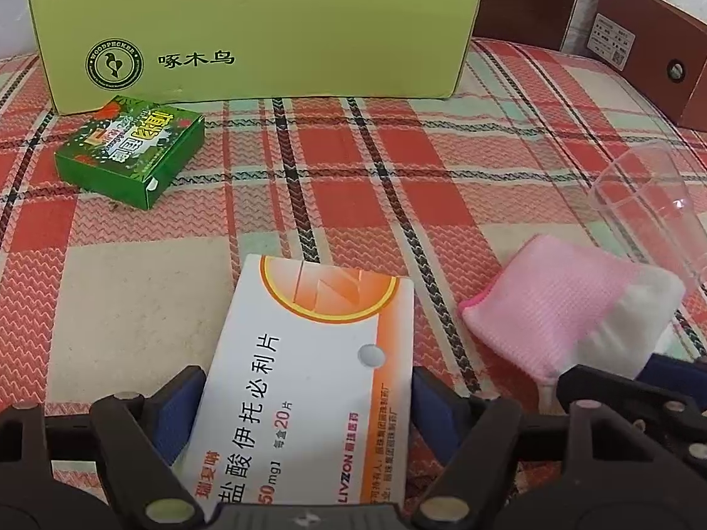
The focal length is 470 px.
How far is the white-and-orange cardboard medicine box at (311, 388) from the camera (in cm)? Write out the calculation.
Actual span ≈ 6.1 cm
Edge pixels: (206, 382), (410, 394)
Span in pixels = sqrt((410 - 206)^2 + (394 - 382)^2) = 204 px
Distance from the camera = focal length * actual span / span in pixels = 470 * 6.1 / 204 = 14.1 cm
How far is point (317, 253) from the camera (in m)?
0.207
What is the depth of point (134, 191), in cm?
21.1
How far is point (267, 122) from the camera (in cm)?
27.1
